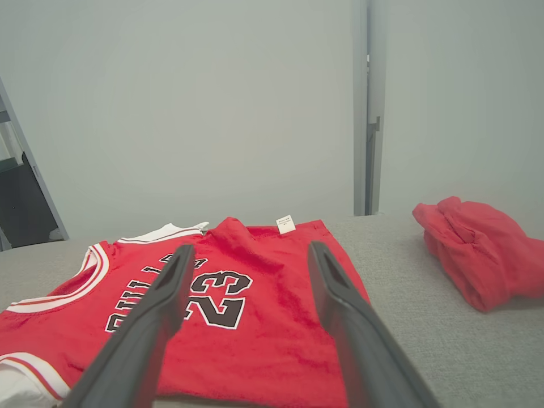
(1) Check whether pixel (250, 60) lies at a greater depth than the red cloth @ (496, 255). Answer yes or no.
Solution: Yes
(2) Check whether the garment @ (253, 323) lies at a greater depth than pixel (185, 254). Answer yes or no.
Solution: Yes
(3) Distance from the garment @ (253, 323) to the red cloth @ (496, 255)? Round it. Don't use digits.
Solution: Ten inches
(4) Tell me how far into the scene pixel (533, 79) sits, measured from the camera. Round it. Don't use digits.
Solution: Twenty-seven inches
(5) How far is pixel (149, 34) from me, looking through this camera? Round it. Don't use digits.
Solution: Twenty-seven inches
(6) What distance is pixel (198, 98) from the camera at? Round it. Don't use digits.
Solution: Twenty-nine inches
